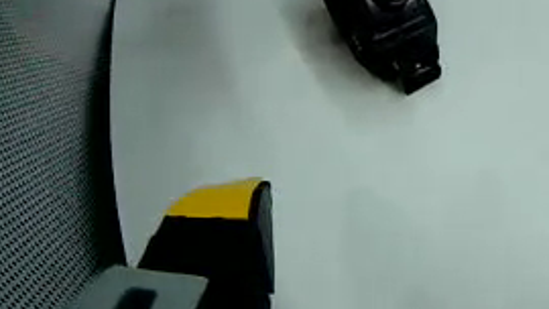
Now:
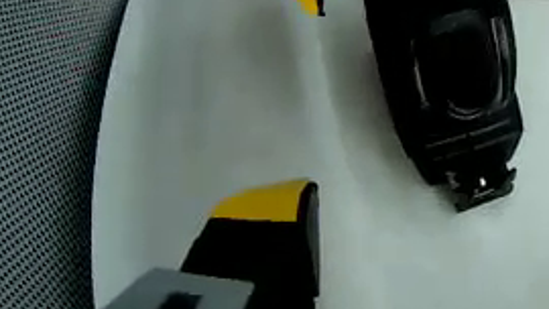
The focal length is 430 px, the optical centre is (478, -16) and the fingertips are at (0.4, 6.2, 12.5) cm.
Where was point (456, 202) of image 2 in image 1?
[403, 85]
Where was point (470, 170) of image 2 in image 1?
[407, 58]
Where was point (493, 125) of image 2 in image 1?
[415, 18]
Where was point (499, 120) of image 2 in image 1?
[419, 15]
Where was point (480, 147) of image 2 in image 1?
[410, 36]
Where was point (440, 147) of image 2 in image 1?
[383, 39]
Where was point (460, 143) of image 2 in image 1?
[396, 34]
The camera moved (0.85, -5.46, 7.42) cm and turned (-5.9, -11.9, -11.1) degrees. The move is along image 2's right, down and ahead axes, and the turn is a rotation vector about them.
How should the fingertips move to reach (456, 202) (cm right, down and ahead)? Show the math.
Match in image 1: (403, 85)
Lens distortion: too large to triangulate
Estimated depth ≈ 14.4 cm
Right of the camera ≈ -0.8 cm
Down from the camera ≈ 8.0 cm
From the fingertips = (right, down, depth) - fingertips = (-0.8, 8.0, 14.4) - (0.4, 6.2, 12.5) = (-1.2, 1.8, 1.9) cm
Would the fingertips close on that exact spot? no
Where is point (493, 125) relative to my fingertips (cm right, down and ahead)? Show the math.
Match in image 1: (415, 18)
Lens distortion: small
Corrected for the turn = (415, 18) rotated by (5.9, 11.9, 11.1) degrees = (503, -30)
Shift in y = -30 - 125 = -155 px
Pixels from centre = -30 - (-16) = -14 px
Depth = (focal length · move down - pixels from centre · move ahead) / shift = (430 · (-5.46) - (-14) · 7.42) / (-155) = (-2347.8 - (-103.88)) / (-155) = -2243.92 / (-155) = 14.5 cm
Right of the camera = (x - centre x) · depth / focal length = (493 - 478) · 14.5 / 430 = 0.5 cm
Down from the camera = (y - centre y) · depth / focal length = (125 - (-16)) · 14.5 / 430 = 4.8 cm
From the fingertips = (right, down, depth) - fingertips = (0.5, 4.8, 14.5) - (0.4, 6.2, 12.5) = (0.1, -1.4, 2.0) cm
Would the fingertips close on that exact spot? no
